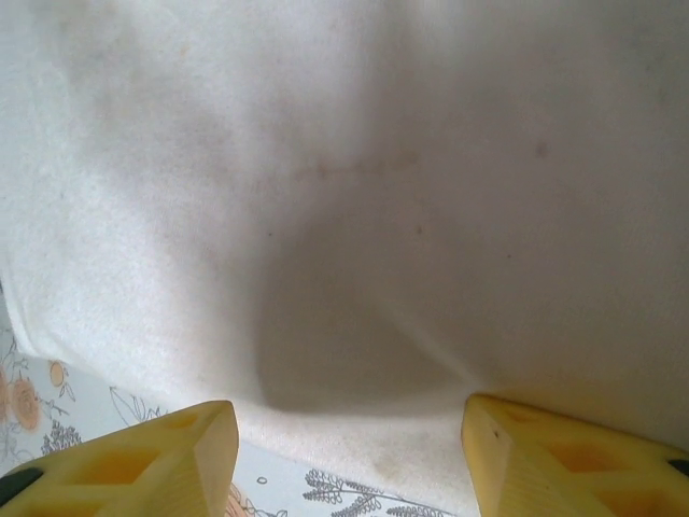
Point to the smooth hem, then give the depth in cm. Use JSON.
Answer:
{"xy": [361, 457], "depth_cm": 11.6}

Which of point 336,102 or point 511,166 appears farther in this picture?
point 336,102

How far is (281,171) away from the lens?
0.401ft

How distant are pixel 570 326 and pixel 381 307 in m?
0.04

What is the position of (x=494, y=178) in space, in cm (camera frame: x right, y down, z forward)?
(3.2, -1.8, 9.2)

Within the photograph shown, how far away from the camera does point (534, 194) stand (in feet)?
0.29

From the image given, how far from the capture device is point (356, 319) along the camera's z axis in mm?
112

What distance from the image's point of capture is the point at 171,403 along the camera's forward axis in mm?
154

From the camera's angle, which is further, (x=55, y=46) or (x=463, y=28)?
(x=55, y=46)

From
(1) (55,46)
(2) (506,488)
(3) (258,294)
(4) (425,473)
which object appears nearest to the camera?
(2) (506,488)

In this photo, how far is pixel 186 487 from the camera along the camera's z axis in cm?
6.7

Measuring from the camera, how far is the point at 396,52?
10.2 centimetres

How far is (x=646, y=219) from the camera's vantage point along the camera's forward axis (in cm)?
7.8

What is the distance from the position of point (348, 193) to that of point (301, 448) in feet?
0.25

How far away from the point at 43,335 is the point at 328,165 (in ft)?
0.56

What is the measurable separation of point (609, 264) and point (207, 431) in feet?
0.27

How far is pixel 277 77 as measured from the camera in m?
0.12

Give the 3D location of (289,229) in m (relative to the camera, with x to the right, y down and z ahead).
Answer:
(-0.017, -0.008, 0.123)
